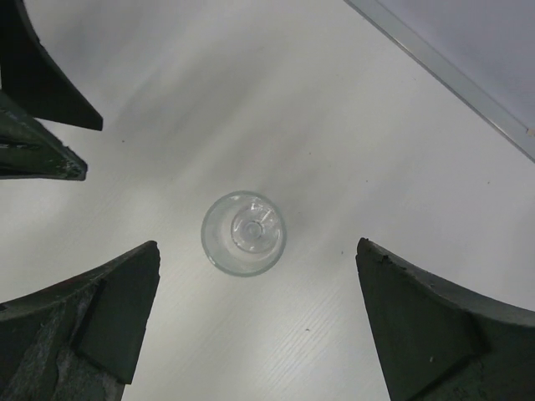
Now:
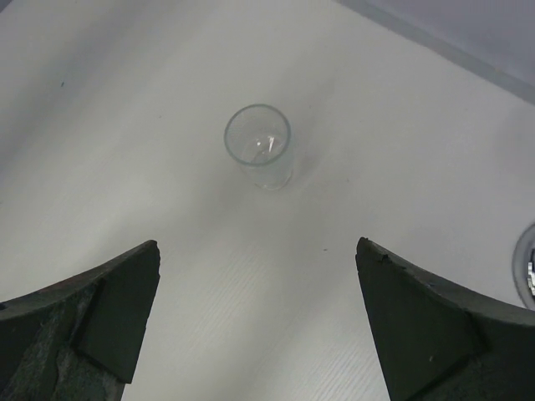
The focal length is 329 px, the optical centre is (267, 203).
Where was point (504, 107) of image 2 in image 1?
[530, 185]
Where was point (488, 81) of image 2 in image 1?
[519, 150]
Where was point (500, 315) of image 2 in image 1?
on the gripper
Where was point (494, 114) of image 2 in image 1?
[518, 193]
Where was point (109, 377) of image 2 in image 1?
on the gripper
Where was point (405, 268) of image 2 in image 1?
on the gripper
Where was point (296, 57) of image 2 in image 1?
[299, 83]
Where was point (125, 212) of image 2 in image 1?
[78, 260]
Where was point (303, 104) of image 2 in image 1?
[302, 149]
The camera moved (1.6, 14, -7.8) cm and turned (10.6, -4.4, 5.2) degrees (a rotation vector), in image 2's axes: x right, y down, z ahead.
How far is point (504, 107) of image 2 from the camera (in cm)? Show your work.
In image 1: (530, 185)
Lens distortion: small
Corrected for the turn = (530, 185) rotated by (-10.6, 4.4, -5.2) degrees = (574, 220)
Parallax in y = 220 - 107 = 113 px
Pixels from centre = 220 - 203 = 17 px
Depth = (focal length * move down - pixels from centre * move ahead) / parallax = (329 * 14 - 17 * (-7.8)) / 113 = (4606 - (-132.6)) / 113 = 4738.6 / 113 = 41.9 cm
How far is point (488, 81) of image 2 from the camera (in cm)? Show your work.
In image 1: (519, 150)
Lens distortion: small
Corrected for the turn = (519, 150) rotated by (-10.6, 4.4, -5.2) degrees = (553, 185)
Parallax in y = 185 - 81 = 104 px
Pixels from centre = 185 - 203 = -18 px
Depth = (focal length * move down - pixels from centre * move ahead) / parallax = (329 * 14 - (-18) * (-7.8)) / 104 = (4606 - 140.4) / 104 = 4465.6 / 104 = 42.9 cm
